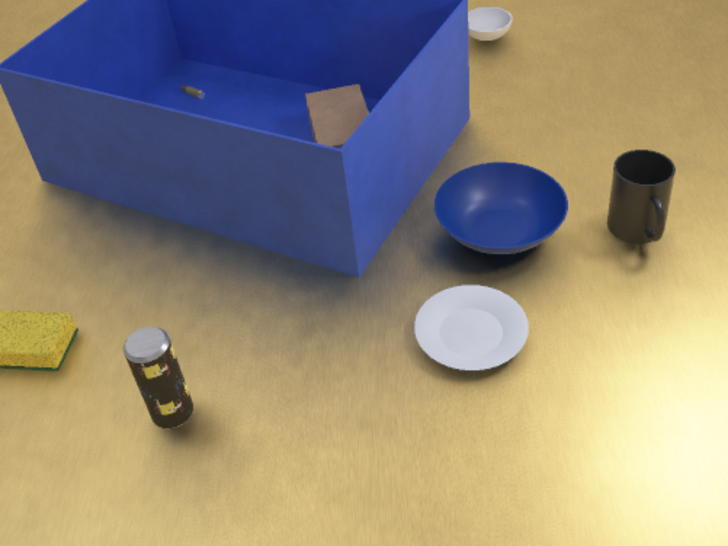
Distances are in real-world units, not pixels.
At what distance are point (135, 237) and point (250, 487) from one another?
0.490m

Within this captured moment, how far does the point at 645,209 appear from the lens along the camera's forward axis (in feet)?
3.891

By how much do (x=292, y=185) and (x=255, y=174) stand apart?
6.0cm

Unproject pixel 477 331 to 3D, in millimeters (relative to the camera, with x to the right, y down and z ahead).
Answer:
(144, 74, 1140)

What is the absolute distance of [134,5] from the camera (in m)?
1.535

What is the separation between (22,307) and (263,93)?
0.581m

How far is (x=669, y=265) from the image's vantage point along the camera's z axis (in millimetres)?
1197

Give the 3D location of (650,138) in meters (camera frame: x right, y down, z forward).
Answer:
(0.445, -0.210, 1.389)

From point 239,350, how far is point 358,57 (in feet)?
1.937

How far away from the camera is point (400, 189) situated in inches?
50.46

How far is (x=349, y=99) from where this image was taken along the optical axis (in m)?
1.446

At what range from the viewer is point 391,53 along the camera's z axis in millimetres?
1448

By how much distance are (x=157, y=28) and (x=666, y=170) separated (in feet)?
3.077

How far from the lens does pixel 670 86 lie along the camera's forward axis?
4.861 feet

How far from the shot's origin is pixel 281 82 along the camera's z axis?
1601 mm

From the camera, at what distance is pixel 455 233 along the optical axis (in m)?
1.251

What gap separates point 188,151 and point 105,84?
15.82 inches

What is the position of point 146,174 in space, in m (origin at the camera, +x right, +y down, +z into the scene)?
(-0.325, -0.146, 1.308)
